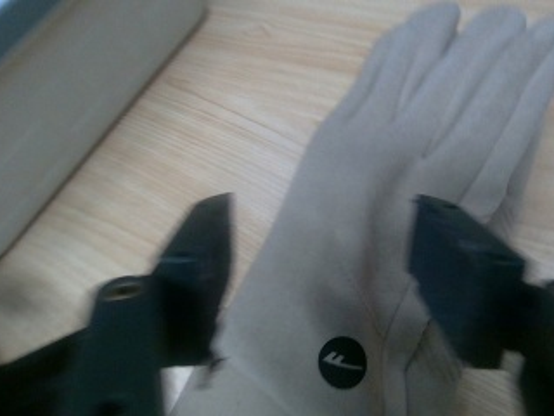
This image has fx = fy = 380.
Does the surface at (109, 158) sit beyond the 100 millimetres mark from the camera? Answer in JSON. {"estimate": true}
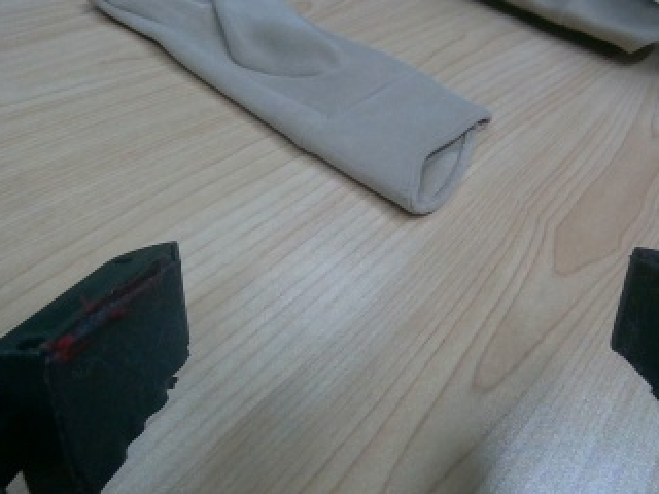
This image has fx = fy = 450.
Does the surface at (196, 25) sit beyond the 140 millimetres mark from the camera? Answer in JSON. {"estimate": true}
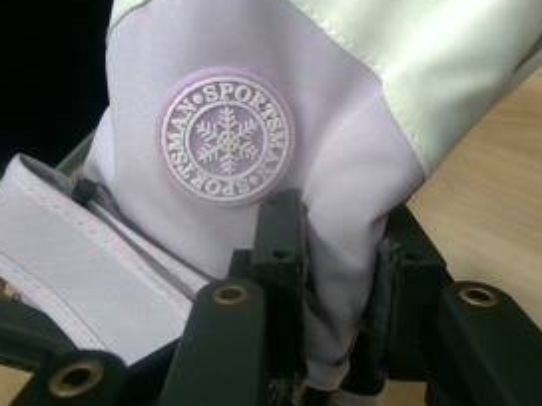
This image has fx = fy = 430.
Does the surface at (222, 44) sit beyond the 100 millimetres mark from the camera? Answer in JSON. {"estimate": false}
